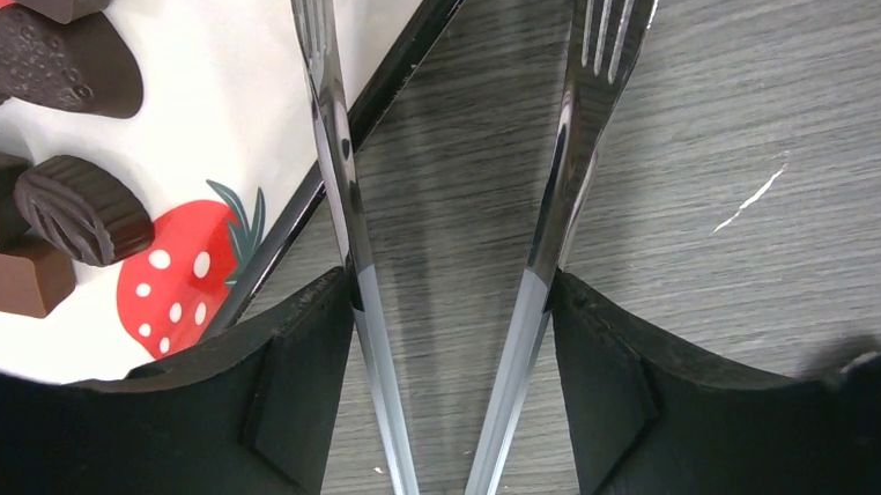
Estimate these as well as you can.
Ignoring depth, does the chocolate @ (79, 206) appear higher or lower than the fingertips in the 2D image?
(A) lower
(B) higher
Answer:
B
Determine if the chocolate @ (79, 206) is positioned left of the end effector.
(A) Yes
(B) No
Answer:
A
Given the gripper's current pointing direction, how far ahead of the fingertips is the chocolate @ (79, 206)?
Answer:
1.0 cm
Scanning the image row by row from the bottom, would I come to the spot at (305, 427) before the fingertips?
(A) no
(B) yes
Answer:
B
